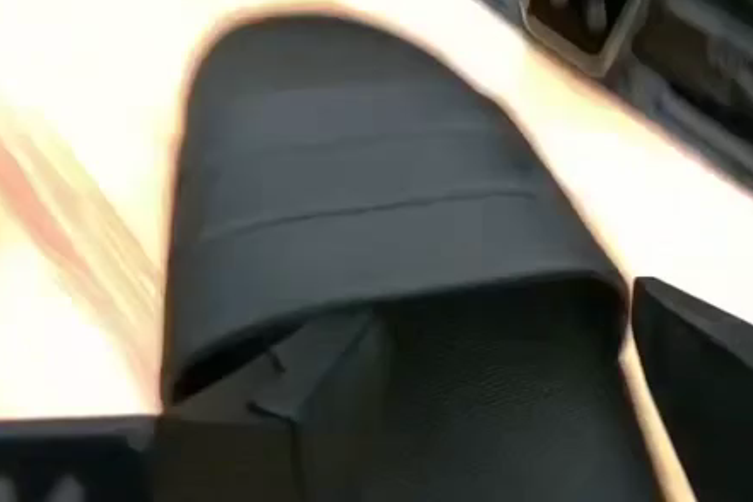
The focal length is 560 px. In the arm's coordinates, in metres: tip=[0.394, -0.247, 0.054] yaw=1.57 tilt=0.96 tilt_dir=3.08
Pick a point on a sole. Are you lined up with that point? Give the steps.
Sole: at (472, 400)
Where the gripper would land if lowered straight down: (509, 296)
Gap right in the image ≈ -0.004 m
Gap up in the image ≈ -0.013 m
Image right, in the arm's axes = (cos(yaw), sin(yaw)) = (cos(1.57), sin(1.57)) = (0.001, 1.000)
Image up, in the arm's axes = (-sin(yaw), cos(yaw)) = (-1.000, 0.001)
Move = gap right × image right + gap up × image up = -0.004 × (0.001, 1.000) + (-0.013) × (-1.000, 0.001) = (0.013, -0.004) m
Goal = tip + move = (0.394, -0.247) + (0.013, -0.004) = (0.407, -0.251) m
Distance to move = √(0.013² + (-0.004)²) = 0.014 m
Lined up (within 0.02 m)? 0.014 < 0.02, so yes
